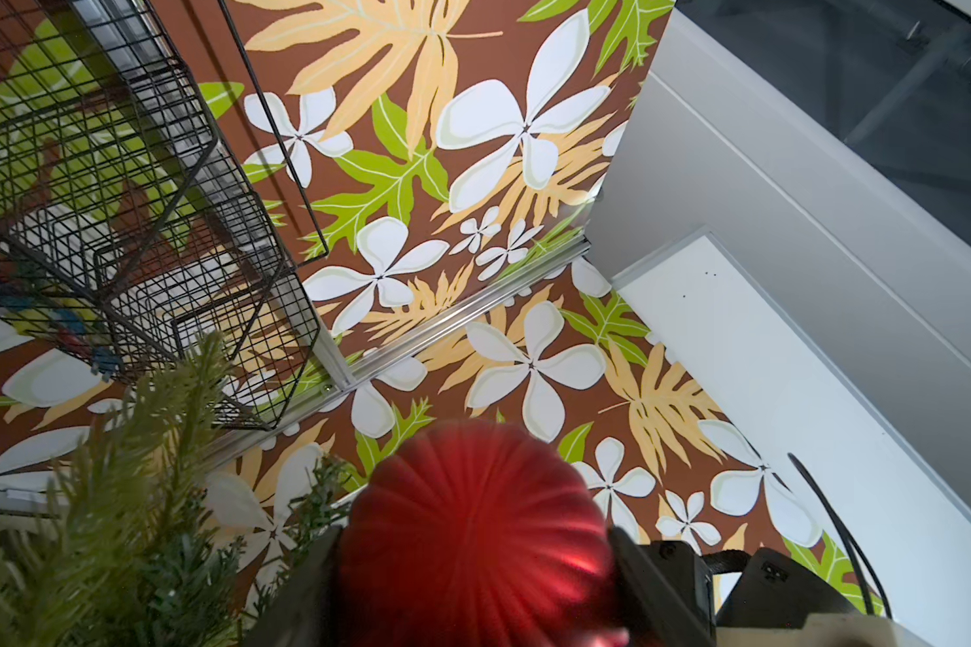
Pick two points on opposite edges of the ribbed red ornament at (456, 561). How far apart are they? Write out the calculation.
Real size ≈ 4.6 cm
Opposite edges: (339, 561), (613, 561)
Size in pixels = 613 - 339 = 274 px
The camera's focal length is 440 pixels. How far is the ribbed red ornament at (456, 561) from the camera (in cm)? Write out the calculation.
Distance = focal length × real size / size in pixels = 440 × 4.6 / 274 = 7.4 cm
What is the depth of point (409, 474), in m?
0.079
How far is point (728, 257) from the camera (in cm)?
96.9
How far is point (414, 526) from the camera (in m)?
0.073
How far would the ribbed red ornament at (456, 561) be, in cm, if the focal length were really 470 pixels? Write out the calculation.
Distance = focal length × real size / size in pixels = 470 × 4.6 / 274 = 7.9 cm
